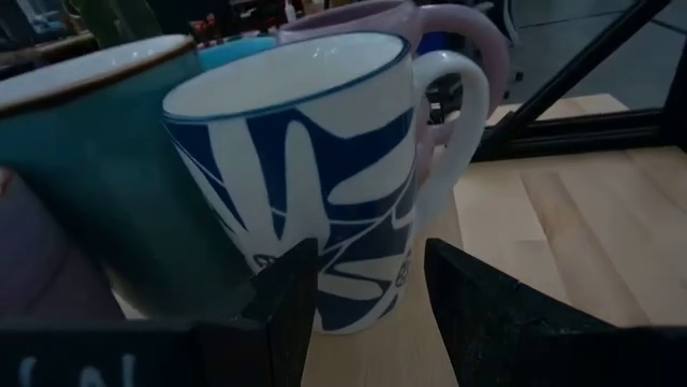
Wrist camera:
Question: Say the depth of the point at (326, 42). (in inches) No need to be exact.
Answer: 6 in

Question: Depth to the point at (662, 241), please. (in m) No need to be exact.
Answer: 0.33 m

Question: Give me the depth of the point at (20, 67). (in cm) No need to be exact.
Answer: 287 cm

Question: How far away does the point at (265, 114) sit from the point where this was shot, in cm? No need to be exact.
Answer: 9 cm

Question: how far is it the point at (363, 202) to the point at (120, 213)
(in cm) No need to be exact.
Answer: 9 cm

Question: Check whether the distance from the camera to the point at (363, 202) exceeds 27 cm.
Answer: No

